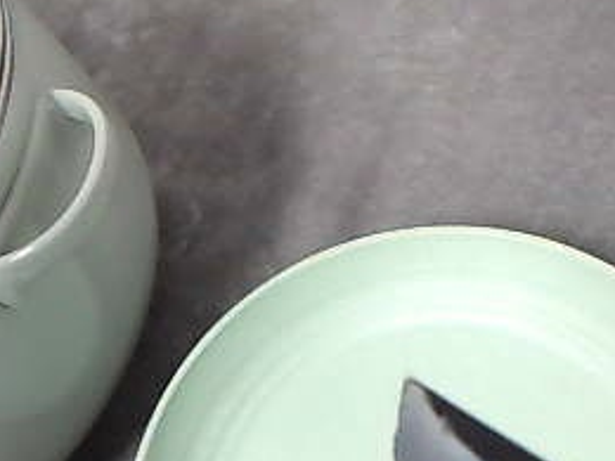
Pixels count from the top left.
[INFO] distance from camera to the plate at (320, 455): 0.381 metres
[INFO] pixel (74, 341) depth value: 0.371 metres
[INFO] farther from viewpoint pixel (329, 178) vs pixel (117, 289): Pixel (329, 178)
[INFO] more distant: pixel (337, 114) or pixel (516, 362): Pixel (337, 114)
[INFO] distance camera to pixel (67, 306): 0.362 metres
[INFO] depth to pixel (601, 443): 0.353 metres
